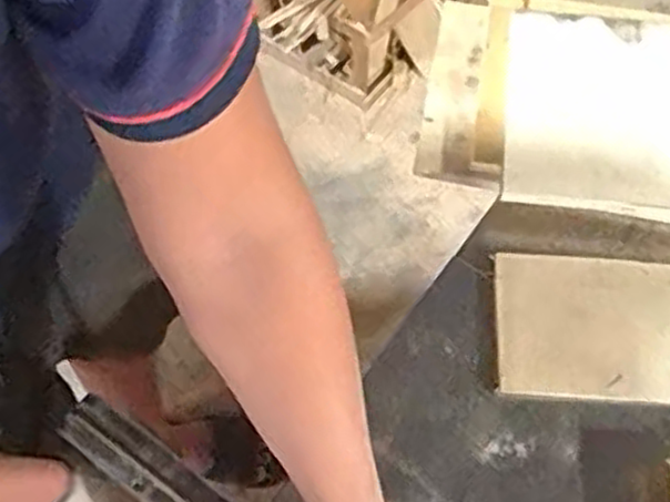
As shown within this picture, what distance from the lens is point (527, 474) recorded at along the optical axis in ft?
1.97

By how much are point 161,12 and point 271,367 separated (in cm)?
19.8

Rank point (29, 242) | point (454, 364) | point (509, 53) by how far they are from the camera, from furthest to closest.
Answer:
point (509, 53)
point (454, 364)
point (29, 242)

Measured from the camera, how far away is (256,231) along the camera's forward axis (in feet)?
1.26

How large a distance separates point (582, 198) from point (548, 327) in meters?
0.11

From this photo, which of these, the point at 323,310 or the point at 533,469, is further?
the point at 533,469

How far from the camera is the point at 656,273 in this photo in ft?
2.15

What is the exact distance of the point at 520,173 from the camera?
2.140ft

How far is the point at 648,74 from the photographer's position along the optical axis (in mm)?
699

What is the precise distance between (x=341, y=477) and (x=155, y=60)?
10.11 inches

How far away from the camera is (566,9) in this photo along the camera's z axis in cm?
73.1

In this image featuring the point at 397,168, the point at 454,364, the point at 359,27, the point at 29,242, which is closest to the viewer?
the point at 29,242

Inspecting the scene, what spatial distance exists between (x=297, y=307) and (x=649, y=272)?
1.212 feet

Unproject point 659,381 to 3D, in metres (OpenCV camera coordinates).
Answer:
(0.247, 0.099, 0.618)

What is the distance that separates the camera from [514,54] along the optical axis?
725 millimetres

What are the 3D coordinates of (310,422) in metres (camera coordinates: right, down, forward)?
(-0.014, 0.093, 0.439)

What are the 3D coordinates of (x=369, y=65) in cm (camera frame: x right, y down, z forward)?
(6.3, -33.3, 144.9)

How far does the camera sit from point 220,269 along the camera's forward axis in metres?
0.39

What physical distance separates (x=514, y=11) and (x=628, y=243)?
0.23m

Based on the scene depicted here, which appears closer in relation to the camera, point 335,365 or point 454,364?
point 335,365

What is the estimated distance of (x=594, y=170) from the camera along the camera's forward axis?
64.7cm

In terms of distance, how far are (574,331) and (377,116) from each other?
95.9 cm
